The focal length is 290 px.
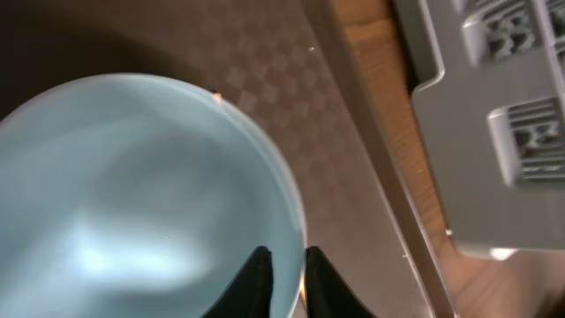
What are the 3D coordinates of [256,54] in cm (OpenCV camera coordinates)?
(-1.9, -7.1, 19.4)

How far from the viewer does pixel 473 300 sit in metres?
0.274

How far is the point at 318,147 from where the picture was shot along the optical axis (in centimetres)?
20.9

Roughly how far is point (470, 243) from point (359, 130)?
0.145 meters

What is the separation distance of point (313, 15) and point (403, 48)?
0.323 feet

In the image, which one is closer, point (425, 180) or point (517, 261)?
point (425, 180)

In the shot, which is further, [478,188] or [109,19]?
[478,188]

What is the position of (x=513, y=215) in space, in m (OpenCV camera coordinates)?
(0.174, 0.043, 0.216)

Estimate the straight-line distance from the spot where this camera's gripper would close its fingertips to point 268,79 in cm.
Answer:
13.4

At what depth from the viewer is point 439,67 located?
23.0cm

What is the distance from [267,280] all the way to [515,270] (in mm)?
358

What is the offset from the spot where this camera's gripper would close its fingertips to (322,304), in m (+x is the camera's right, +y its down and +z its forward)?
(0.009, -0.004, -0.036)

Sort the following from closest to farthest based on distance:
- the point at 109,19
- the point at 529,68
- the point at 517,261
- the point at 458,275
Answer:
the point at 109,19 → the point at 529,68 → the point at 458,275 → the point at 517,261

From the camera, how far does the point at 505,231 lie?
0.736ft

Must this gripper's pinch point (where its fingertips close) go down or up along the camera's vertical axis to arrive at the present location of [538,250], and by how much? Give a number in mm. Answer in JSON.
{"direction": "down", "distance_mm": 34}

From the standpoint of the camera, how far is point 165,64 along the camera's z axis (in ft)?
0.544

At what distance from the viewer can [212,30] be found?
0.594 ft

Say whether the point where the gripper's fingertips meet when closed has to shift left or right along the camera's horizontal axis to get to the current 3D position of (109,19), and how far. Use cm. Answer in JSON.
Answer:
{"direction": "left", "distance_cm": 9.5}

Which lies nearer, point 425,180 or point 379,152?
point 379,152

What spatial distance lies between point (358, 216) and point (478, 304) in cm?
17.4

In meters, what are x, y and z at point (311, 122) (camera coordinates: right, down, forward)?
(0.019, -0.027, 0.208)

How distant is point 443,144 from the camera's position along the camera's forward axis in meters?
0.245

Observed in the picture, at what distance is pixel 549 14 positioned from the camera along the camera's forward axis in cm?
17.7

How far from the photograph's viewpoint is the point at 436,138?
249 mm

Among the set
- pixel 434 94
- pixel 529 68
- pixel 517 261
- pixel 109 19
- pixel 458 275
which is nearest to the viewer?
pixel 109 19

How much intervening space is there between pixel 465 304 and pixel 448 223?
0.081 meters
